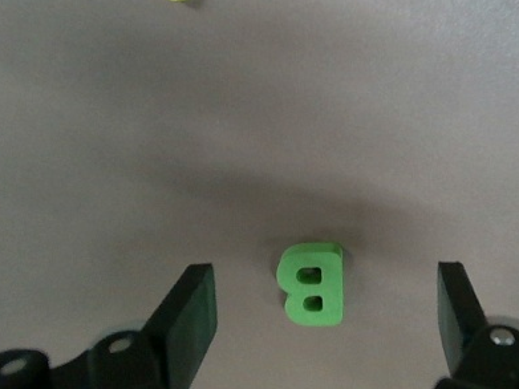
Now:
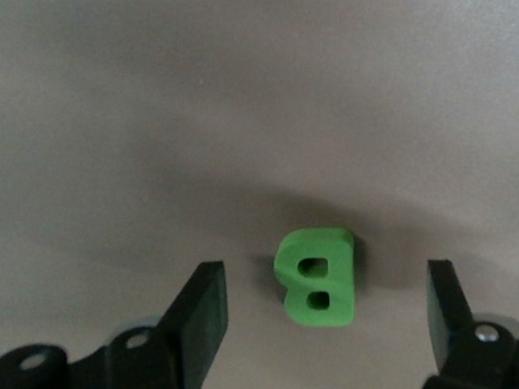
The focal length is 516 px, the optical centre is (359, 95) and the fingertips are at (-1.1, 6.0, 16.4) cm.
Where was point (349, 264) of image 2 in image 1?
[339, 273]
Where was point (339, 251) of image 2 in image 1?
[331, 261]
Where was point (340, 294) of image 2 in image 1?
[331, 298]
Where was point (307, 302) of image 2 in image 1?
[303, 305]
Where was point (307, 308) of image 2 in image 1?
[303, 310]
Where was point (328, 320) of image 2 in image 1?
[321, 320]
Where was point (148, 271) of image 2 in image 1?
[156, 264]
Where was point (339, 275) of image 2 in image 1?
[331, 282]
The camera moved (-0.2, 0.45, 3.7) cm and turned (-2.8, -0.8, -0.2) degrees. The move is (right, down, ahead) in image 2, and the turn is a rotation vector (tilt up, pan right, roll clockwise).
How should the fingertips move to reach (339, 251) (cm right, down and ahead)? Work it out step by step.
In image 1: (331, 261)
Lens distortion: small, but the point shifts too little to triangulate reliably
Depth by eye ≈ 15.8 cm
Right of the camera = (x - centre x) · depth / focal length = (339 - 359) · 15.8 / 516 = -0.6 cm
Down from the camera = (y - centre y) · depth / focal length = (251 - 95) · 15.8 / 516 = 4.8 cm
From the fingertips = (right, down, depth) - fingertips = (-0.6, 4.8, 15.8) - (-1.1, 6.0, 16.4) = (0.5, -1.2, -0.6) cm
Between the fingers? maybe
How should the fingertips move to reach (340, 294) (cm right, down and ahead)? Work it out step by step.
In image 1: (331, 298)
Lens distortion: small
Corrected for the turn = (331, 298) rotated by (2.8, 0.8, 0.2) degrees = (338, 269)
Disparity in y = 269 - 294 = -25 px
Pixels from centre = 269 - 95 = 174 px
Depth = (focal length · move down - pixels from centre · move ahead) / disparity = (516 · 0.45 - 174 · 3.7) / (-25) = (232.2 - 643.8) / (-25) = -411.6 / (-25) = 16.5 cm
Right of the camera = (x - centre x) · depth / focal length = (340 - 359) · 16.5 / 516 = -0.6 cm
Down from the camera = (y - centre y) · depth / focal length = (294 - 95) · 16.5 / 516 = 6.4 cm
From the fingertips = (right, down, depth) - fingertips = (-0.6, 6.4, 16.5) - (-1.1, 6.0, 16.4) = (0.5, 0.4, 0.1) cm
Between the fingers? yes
